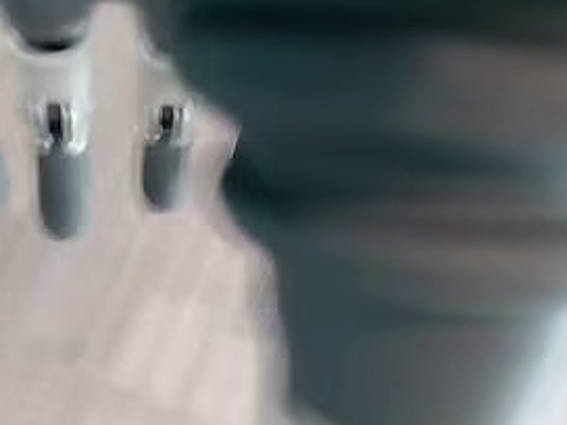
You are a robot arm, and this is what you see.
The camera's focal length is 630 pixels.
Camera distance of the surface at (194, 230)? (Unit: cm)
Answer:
Approximately 72.4cm
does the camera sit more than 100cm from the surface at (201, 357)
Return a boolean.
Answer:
False
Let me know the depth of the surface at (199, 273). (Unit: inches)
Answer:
Approximately 28.2in
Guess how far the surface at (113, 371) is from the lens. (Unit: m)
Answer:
Approximately 0.629m
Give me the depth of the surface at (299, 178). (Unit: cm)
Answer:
Approximately 6.4cm
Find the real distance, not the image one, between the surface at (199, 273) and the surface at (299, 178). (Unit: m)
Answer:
Approximately 0.663m
